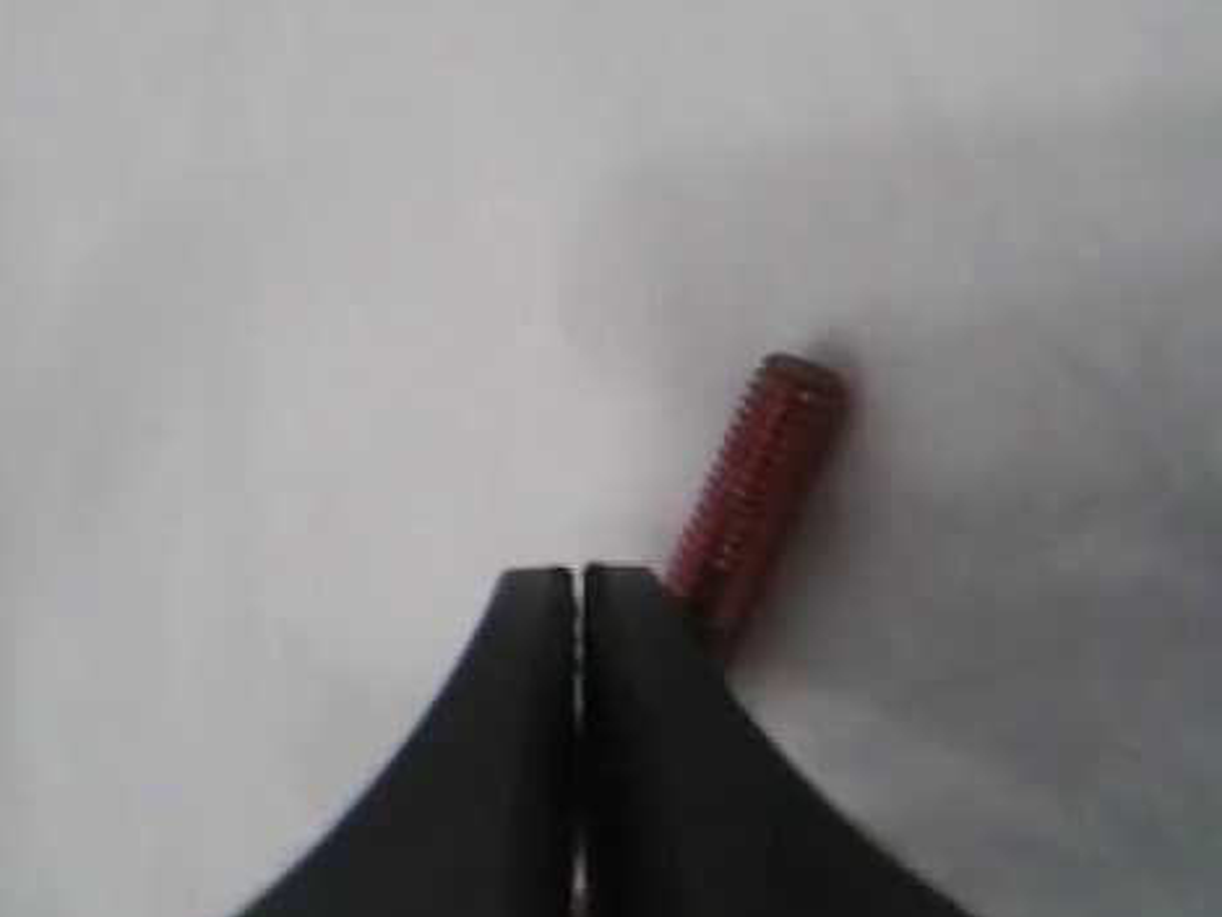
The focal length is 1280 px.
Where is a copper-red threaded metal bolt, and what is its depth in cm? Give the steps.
Location: (759, 478)
Edge pixels: (705, 482), (797, 524)
Size in the image = √((797 - 705)² + (524 - 482)²) = 101 px
Actual size ≈ 1.0 cm
Distance from the camera = focal length · actual size / size in the image = 1280 · 1.0 / 101 = 12.7 cm
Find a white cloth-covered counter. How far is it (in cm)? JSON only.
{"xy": [248, 134], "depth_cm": 23.0}
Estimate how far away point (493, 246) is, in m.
0.176
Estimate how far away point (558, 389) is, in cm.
16.4
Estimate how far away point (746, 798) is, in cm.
7.8
